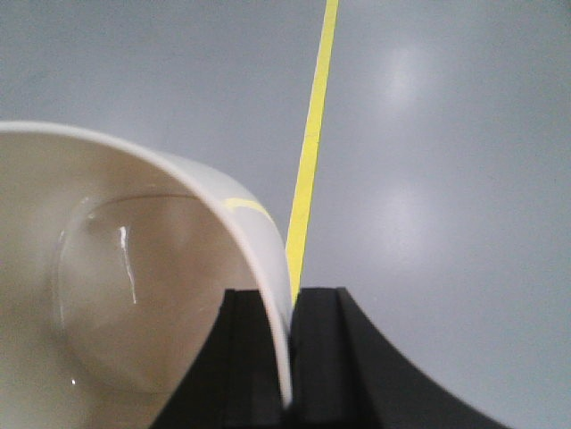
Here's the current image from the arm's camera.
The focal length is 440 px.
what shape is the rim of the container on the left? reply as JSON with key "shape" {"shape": "round"}
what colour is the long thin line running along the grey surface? bright yellow
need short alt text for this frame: A pale, round-rimmed container seen up close by a dark gripper, over a grey surface with a stripe across it.
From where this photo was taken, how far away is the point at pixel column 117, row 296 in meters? roughly 0.19 meters
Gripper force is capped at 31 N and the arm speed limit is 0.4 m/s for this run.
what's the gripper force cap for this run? The gripper force is capped at 31 N.
